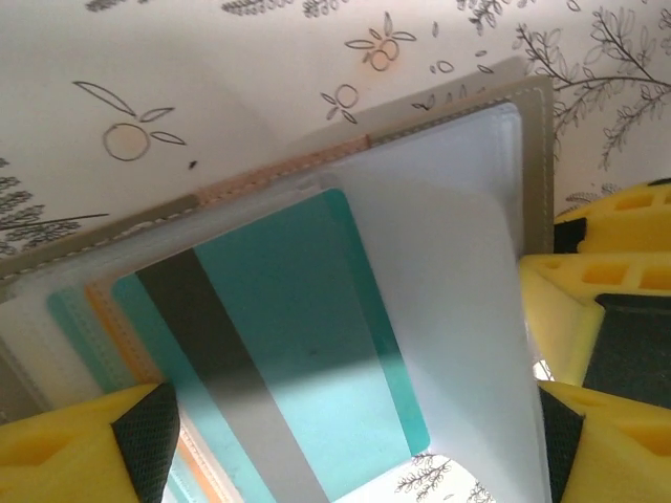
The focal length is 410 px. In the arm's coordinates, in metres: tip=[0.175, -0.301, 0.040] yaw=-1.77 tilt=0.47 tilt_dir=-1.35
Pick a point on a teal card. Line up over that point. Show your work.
Teal card: pixel (304, 346)
Spot straight below the gripper: (321, 369)
Offset right in the picture ≈ -0.005 m
Offset up in the picture ≈ 0.007 m
Picture right, in the arm's axes = (cos(yaw), sin(yaw)) = (cos(-1.77), sin(-1.77)) = (-0.198, -0.980)
Picture up, in the arm's axes = (-sin(yaw), cos(yaw)) = (0.980, -0.198)
Move = offset right × picture right + offset up × picture up = -0.005 × (-0.198, -0.980) + 0.007 × (0.980, -0.198) = (0.008, 0.004) m
New position = tip + move = (0.175, -0.301) + (0.008, 0.004) = (0.183, -0.297) m
Distance to move = √(0.008² + 0.004²) = 0.009 m
Already lined up (within 0.02 m)? 0.009 < 0.02, so yes
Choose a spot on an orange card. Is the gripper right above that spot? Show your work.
Orange card: pixel (110, 314)
Spot straight below the gripper: (321, 369)
Offset right in the picture ≈ -0.046 m
Offset up in the picture ≈ 0.022 m
Picture right, in the arm's axes = (cos(yaw), sin(yaw)) = (cos(-1.77), sin(-1.77)) = (-0.198, -0.980)
Picture up, in the arm's axes = (-sin(yaw), cos(yaw)) = (0.980, -0.198)
Move = offset right × picture right + offset up × picture up = -0.046 × (-0.198, -0.980) + 0.022 × (0.980, -0.198) = (0.031, 0.041) m
New position = tip + move = (0.175, -0.301) + (0.031, 0.041) = (0.206, -0.260) m
Distance to move = √(0.031² + 0.041²) = 0.051 m
Lined up (within 0.02 m)? 0.051 ≥ 0.02, so no
